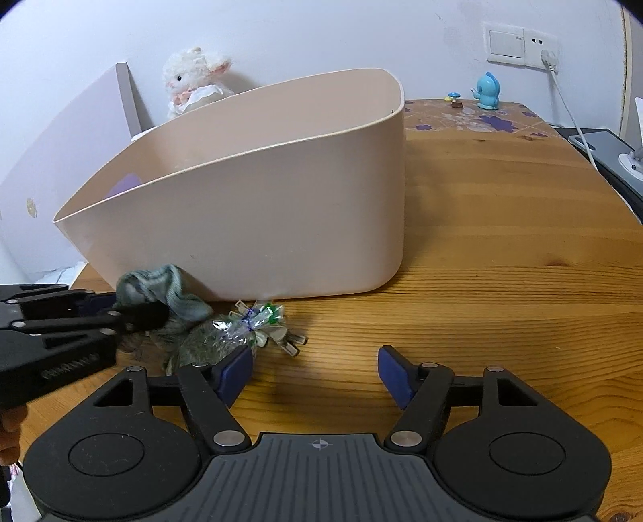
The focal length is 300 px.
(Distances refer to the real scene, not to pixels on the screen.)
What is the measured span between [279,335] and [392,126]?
13.4 centimetres

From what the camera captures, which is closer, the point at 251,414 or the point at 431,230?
the point at 251,414

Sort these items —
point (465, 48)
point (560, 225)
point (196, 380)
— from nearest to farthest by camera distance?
point (196, 380), point (560, 225), point (465, 48)

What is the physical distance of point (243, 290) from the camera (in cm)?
20.5

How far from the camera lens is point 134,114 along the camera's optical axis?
1.826 feet

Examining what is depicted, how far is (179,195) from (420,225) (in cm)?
19.3

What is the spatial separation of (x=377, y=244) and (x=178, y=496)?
0.153 metres

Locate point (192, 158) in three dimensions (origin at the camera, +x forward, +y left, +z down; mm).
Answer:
(336, 164, -158)

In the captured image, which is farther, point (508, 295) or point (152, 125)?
point (152, 125)

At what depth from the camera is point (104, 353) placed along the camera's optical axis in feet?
0.373

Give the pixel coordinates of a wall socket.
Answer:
(522, 43)

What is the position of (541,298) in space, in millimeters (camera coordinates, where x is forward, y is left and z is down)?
(170, -156, 12)

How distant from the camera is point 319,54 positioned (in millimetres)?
473

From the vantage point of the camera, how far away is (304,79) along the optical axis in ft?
0.848

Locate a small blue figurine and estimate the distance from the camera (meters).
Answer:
(488, 91), 0.400 meters

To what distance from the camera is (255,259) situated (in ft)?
0.580

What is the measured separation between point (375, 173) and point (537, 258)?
0.162m

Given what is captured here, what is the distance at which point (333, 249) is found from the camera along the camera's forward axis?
16.6cm

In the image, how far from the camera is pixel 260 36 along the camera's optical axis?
45.1 cm

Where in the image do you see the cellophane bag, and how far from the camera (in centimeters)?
(225, 337), 16.1 centimeters
